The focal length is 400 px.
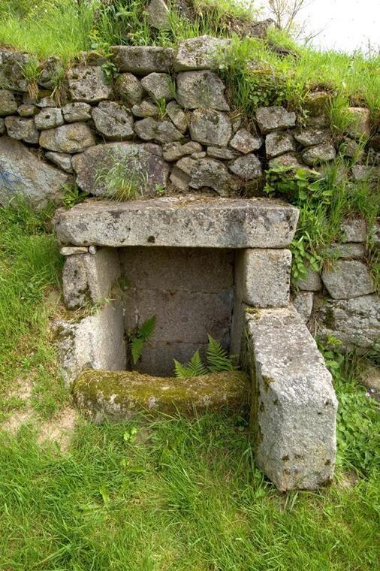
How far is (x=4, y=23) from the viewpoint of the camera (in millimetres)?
4051

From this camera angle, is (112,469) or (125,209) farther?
(125,209)

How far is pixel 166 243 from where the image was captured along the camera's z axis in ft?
8.61

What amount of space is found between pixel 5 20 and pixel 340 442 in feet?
17.7

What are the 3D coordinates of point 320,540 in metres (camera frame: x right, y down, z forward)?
(0.59, 1.16, 1.81)

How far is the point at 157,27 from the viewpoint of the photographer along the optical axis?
3.14 m

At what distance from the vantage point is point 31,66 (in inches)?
117

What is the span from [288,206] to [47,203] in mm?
1946

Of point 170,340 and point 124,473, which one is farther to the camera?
point 170,340

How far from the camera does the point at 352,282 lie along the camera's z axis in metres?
2.98

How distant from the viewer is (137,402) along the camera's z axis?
234 centimetres

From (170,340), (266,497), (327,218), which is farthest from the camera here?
(170,340)

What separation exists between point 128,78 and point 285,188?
1.43 m

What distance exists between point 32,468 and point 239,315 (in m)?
1.69

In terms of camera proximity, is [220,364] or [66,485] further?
[220,364]

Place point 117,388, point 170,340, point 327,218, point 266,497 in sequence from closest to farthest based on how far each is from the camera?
point 266,497 < point 117,388 < point 327,218 < point 170,340

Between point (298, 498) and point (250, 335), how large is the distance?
0.87 m

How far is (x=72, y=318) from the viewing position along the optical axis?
2.66m

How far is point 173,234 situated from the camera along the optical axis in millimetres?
2605

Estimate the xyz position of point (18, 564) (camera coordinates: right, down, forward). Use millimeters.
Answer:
(-747, 1215, 1730)

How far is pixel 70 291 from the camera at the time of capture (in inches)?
106

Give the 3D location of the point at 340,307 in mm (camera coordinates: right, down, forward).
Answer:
(1153, 170, 3045)

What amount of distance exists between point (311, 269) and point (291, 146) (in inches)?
35.8
